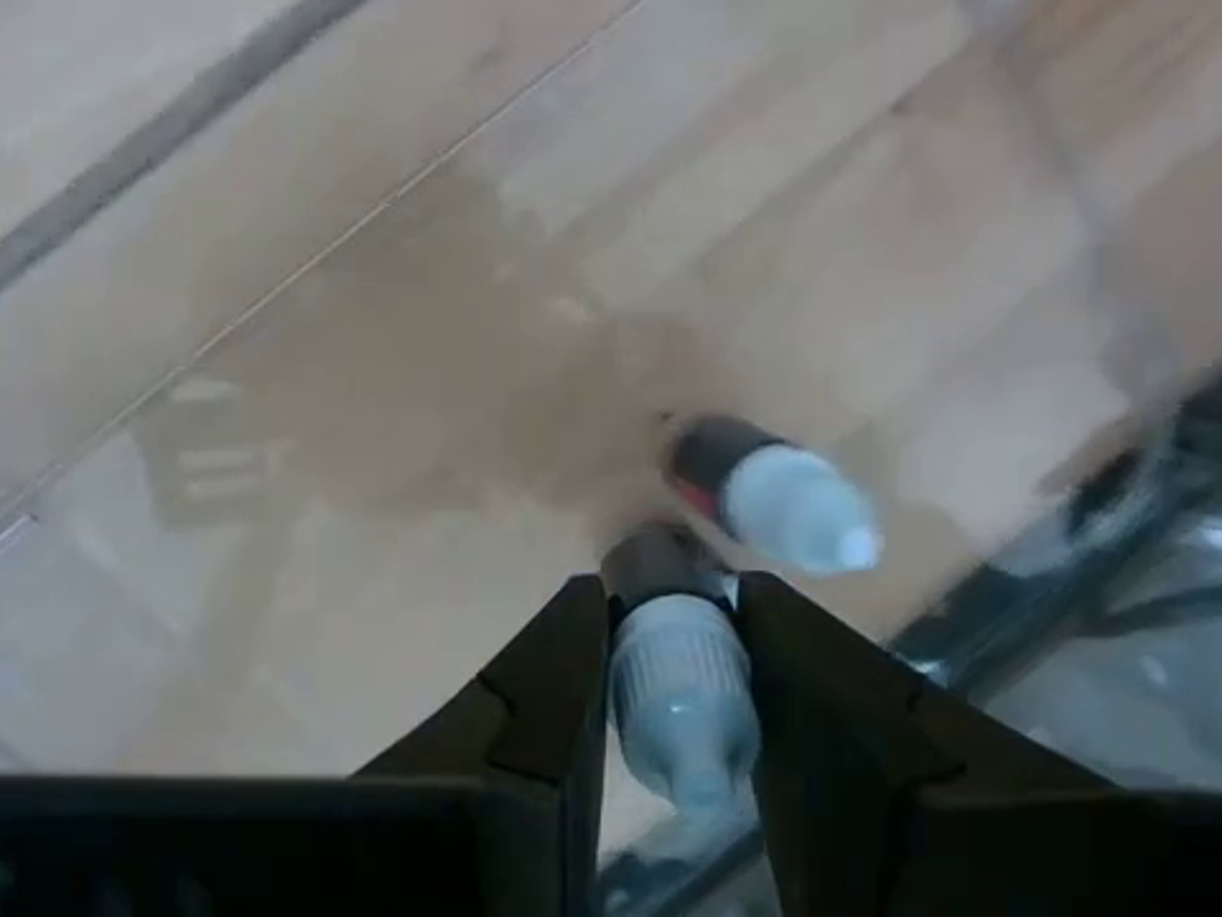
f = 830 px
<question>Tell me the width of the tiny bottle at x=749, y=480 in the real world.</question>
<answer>1.7 cm</answer>
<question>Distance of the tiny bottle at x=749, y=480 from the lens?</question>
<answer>12.9 cm</answer>
